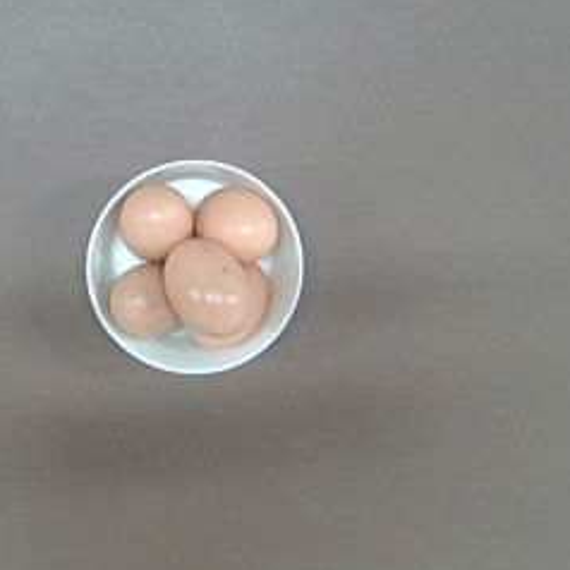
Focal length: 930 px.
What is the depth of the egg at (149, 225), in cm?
50.3
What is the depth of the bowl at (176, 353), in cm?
51.9
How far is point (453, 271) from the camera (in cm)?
55.9
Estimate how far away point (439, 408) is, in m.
0.575
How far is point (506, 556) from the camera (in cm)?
59.4
